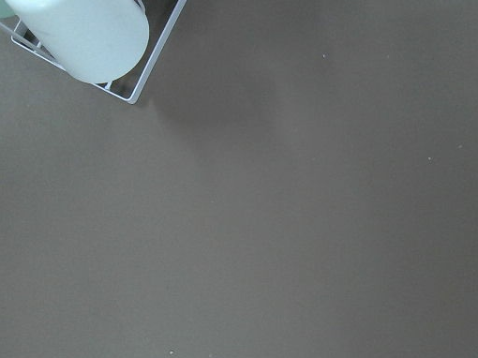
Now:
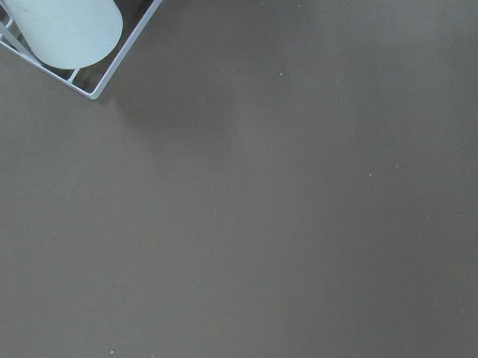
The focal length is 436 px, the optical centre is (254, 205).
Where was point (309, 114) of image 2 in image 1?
[357, 97]
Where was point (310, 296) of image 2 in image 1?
[367, 292]
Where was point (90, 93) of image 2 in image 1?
[128, 98]
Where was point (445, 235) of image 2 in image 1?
out of view
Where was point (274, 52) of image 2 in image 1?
[314, 32]
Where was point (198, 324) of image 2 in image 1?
[252, 324]
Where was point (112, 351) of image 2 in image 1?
[171, 352]
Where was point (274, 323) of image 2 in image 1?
[330, 321]
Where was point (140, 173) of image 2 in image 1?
[184, 176]
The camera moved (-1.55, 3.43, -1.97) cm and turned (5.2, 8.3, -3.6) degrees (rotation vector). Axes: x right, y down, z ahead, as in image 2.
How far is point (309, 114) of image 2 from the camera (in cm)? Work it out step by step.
Same point in image 1: (357, 97)
Lens distortion: small
Without the rotation = (357, 97) rotated by (-5.2, -8.3, 3.6) degrees = (296, 145)
Parallax in y = 145 - 114 = 31 px
Pixels from centre = 145 - 205 = -60 px
Depth = (focal length × move down - pixels from centre × move ahead) / parallax = (436 × 3.43 - (-60) × (-1.97)) / 31 = (1495.48 - 118.2) / 31 = 1377.28 / 31 = 44.4 cm
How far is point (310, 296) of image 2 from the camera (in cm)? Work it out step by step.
Same point in image 1: (367, 292)
Lens distortion: small
Without the rotation = (367, 292) rotated by (-5.2, -8.3, 3.6) degrees = (297, 336)
Parallax in y = 336 - 296 = 40 px
Pixels from centre = 336 - 205 = 131 px
Depth = (focal length × move down - pixels from centre × move ahead) / parallax = (436 × 3.43 - 131 × (-1.97)) / 40 = (1495.48 - (-258.07)) / 40 = 1753.55 / 40 = 43.8 cm
